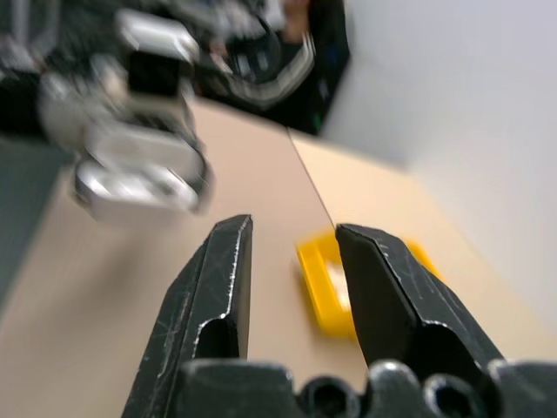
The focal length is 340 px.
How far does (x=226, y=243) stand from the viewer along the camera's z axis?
0.07 meters

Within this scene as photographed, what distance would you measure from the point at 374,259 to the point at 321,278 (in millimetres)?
311

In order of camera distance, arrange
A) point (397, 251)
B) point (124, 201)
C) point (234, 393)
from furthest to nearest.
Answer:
1. point (124, 201)
2. point (397, 251)
3. point (234, 393)

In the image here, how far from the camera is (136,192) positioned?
0.16 meters

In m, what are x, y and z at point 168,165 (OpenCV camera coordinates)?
(-0.053, -0.021, 0.171)

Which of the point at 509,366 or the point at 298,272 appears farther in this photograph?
the point at 298,272

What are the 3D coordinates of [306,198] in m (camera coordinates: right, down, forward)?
(0.058, -0.017, 0.613)

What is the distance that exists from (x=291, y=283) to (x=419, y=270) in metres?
0.35

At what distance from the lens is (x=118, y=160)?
0.534 ft

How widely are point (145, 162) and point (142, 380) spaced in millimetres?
132

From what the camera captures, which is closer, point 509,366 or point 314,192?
point 509,366

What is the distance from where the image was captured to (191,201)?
0.17 meters

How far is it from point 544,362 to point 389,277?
1.02 inches

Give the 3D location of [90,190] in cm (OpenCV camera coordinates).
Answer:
(-8.3, -0.8, 15.4)

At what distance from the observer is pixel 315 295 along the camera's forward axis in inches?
14.39

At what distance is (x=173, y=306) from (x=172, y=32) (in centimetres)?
21.3

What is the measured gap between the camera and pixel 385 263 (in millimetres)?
71

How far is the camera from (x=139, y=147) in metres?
0.16

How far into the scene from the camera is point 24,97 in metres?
0.29

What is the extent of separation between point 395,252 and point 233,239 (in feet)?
0.11

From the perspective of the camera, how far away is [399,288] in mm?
65

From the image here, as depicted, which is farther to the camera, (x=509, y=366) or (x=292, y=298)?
(x=292, y=298)

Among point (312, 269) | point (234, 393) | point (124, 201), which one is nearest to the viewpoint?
point (234, 393)
